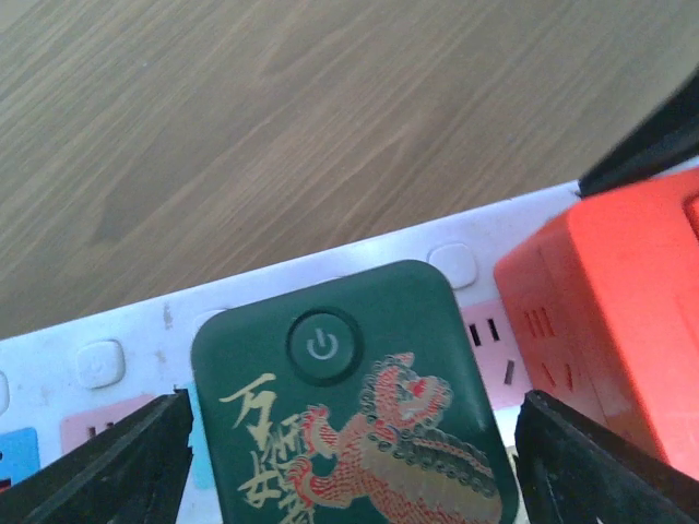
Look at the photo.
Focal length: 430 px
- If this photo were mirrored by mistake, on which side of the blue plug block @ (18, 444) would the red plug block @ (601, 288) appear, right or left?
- Left.
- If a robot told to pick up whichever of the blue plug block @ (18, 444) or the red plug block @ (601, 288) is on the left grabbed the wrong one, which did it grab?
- The red plug block.
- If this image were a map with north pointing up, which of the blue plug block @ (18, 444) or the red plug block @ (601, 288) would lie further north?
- The red plug block.
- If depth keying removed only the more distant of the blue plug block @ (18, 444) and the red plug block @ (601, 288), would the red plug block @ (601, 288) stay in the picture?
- Yes.
